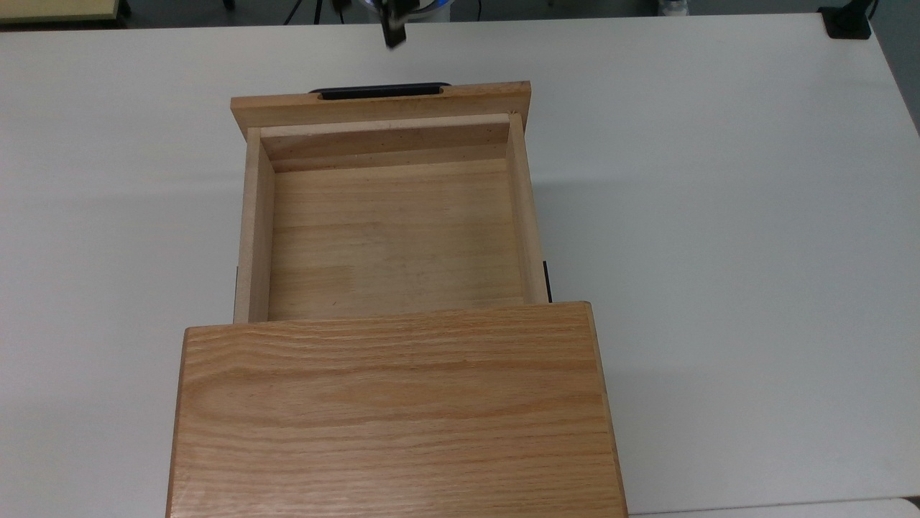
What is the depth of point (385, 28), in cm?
60.8
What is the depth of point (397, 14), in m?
0.573
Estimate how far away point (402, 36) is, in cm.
61.9
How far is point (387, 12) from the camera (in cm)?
58.8
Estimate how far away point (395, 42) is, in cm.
61.8
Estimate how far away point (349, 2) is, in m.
0.669
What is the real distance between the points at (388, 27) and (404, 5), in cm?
3.7
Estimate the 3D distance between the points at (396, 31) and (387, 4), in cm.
4.0
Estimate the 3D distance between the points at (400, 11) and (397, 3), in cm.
1.1
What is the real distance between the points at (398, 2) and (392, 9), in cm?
1.3
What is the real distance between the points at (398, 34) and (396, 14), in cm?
4.1
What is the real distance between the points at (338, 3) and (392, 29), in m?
0.094
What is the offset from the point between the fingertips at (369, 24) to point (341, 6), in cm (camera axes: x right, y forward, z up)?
-3.1, 1.2, 2.3
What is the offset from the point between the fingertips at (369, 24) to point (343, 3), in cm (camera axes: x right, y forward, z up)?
-2.8, 1.3, 2.6
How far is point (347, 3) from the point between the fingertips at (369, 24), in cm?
4.1
